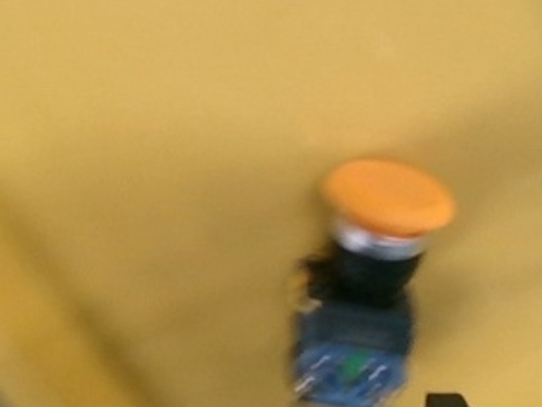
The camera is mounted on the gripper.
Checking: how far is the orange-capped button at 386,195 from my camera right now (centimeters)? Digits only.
22.6
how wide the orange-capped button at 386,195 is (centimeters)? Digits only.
4.0
